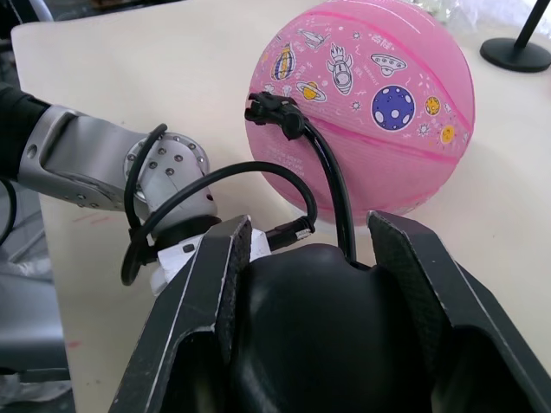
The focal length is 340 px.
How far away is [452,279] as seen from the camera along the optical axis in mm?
63

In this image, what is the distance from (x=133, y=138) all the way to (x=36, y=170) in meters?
0.07

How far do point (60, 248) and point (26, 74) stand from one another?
1.189 ft

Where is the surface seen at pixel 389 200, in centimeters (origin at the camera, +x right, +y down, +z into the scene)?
(7.8, -0.4, 23.2)

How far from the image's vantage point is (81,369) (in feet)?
0.74

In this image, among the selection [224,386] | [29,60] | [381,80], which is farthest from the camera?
[29,60]

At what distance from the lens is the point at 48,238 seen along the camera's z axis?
0.29 m

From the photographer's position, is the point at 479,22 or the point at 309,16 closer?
the point at 309,16

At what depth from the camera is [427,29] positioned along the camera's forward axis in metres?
0.22

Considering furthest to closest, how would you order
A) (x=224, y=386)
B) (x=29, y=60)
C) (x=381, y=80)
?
(x=29, y=60) → (x=381, y=80) → (x=224, y=386)

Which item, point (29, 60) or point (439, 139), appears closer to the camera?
point (439, 139)

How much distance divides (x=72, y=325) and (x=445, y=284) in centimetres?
26.6

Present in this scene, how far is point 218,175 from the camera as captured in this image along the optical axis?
210 millimetres

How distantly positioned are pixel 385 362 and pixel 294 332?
18 mm

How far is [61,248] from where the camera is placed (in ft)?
0.95

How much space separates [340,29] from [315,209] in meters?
0.12

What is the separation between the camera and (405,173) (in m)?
0.22

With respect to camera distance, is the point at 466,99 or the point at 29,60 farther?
the point at 29,60

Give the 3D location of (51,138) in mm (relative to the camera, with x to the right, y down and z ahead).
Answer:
(-144, -43, 216)

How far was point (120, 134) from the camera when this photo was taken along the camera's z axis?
0.24m

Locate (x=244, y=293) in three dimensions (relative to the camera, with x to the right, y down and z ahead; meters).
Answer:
(-0.007, 0.020, 0.077)

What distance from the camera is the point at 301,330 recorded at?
67mm

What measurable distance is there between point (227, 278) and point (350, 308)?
26 millimetres
